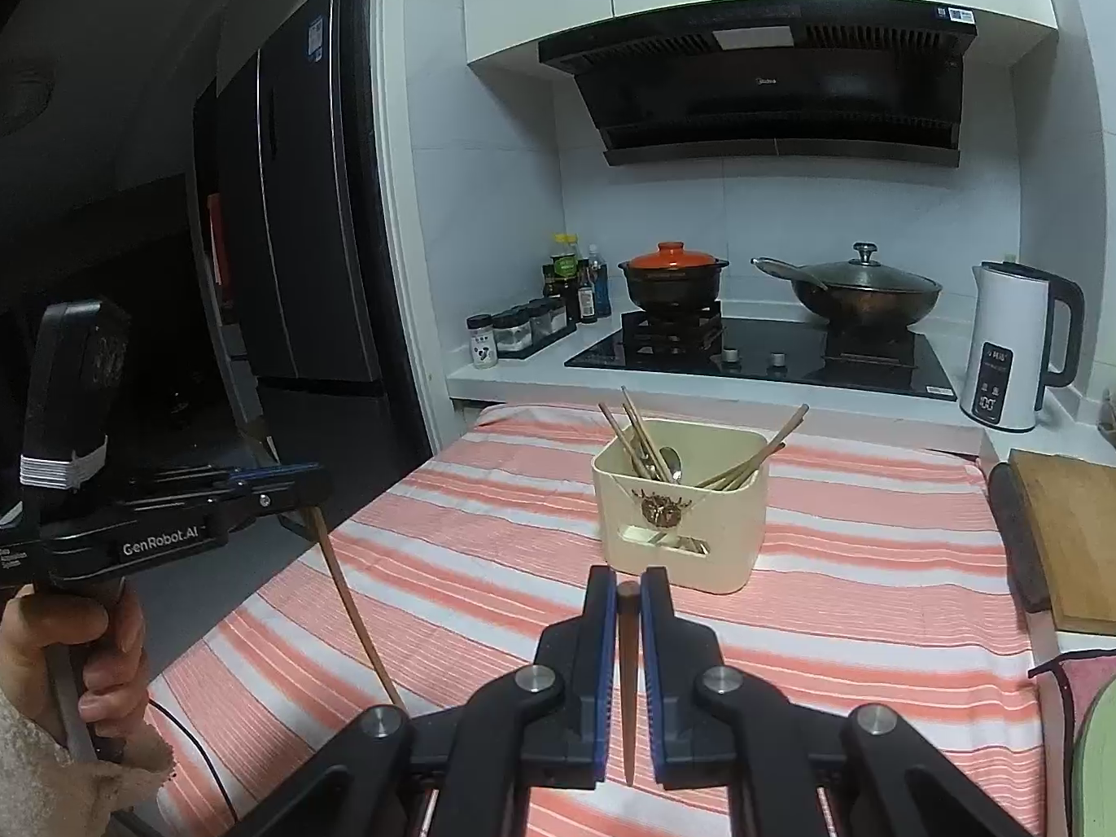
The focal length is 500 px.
Does a 40 cm opening suffice to grasp the red-lidded pot near [671, 282] across its width? Yep
Find the depth of the red-lidded pot near [671, 282]. 99.5 cm
I need the actual distance from the kettle near [1006, 381] to the cream utensil holder near [703, 536], not the on-screen one. 53.1 cm
which is deeper the cream utensil holder near [703, 536] or the kettle near [1006, 381] The kettle
